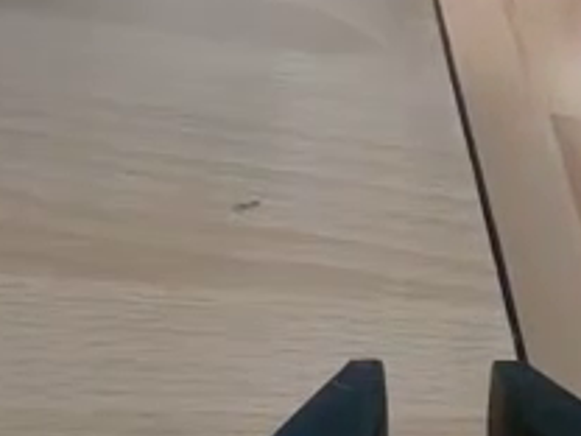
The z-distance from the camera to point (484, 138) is 323 mm.
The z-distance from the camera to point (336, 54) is 264 mm.
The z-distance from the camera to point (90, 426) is 177 mm.
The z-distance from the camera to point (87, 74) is 238 mm.
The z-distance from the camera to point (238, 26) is 263 mm.
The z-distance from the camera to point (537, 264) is 289 mm.
